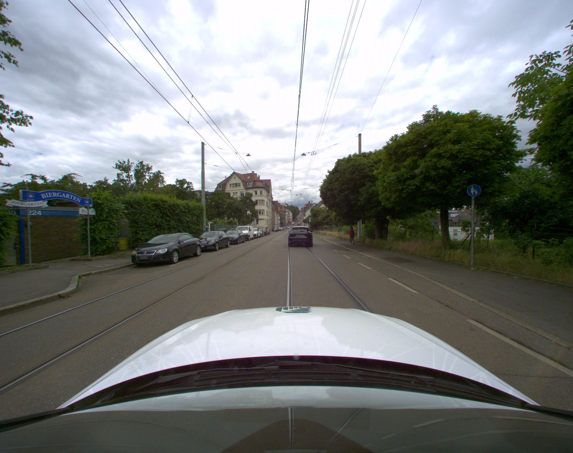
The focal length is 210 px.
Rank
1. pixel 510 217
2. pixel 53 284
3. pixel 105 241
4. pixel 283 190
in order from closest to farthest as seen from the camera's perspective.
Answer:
pixel 53 284 → pixel 105 241 → pixel 510 217 → pixel 283 190

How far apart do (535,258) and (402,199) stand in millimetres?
4500

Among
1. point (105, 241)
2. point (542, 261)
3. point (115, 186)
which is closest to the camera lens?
point (542, 261)

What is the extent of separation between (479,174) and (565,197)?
4458mm

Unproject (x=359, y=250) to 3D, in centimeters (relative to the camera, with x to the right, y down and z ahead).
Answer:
(467, 169, 1460)

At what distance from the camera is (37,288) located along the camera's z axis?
5569 mm

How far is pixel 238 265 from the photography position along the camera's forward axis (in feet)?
29.4

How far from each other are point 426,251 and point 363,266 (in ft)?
15.7

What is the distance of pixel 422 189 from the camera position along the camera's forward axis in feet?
27.1

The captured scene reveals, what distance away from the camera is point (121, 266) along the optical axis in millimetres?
9183

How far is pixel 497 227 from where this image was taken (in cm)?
1610

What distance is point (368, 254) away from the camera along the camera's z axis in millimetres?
12285

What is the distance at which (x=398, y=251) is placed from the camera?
1307 cm

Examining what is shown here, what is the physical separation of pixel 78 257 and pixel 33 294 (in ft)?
30.6

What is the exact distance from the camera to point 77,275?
24.1ft

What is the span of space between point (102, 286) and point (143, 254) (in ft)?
10.1

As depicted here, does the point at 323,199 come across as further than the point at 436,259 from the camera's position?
Yes

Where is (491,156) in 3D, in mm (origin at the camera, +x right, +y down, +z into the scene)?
(6898, -2313, 7351)

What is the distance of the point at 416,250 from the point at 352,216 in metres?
6.94

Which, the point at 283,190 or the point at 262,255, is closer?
the point at 262,255

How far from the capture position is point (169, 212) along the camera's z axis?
52.9 ft

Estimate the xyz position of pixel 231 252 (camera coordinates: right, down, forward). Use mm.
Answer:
(-3753, 1704, 13633)

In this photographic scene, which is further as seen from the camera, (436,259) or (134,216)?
(134,216)
